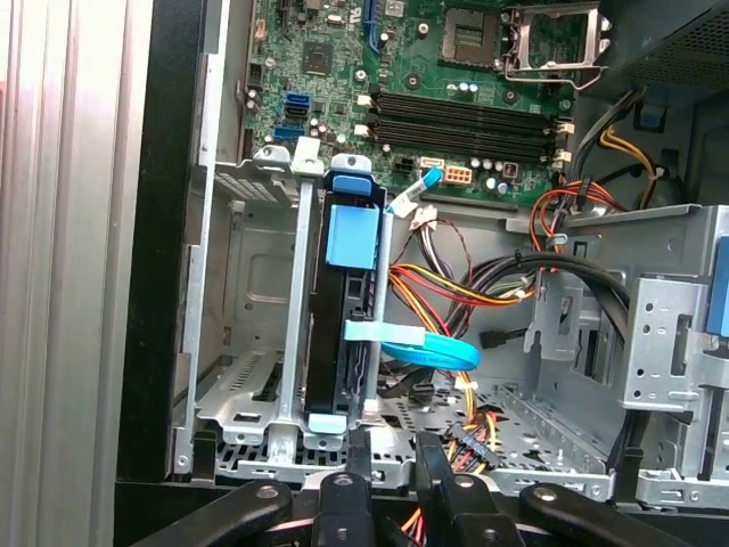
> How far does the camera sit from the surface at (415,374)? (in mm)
roughly 292 mm
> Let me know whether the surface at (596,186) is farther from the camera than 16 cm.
yes
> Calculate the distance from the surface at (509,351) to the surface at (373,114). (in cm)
roughly 21 cm
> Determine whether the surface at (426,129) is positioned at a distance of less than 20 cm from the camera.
no
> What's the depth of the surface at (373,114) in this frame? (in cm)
roughly 32 cm
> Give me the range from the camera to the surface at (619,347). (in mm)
roughly 262 mm
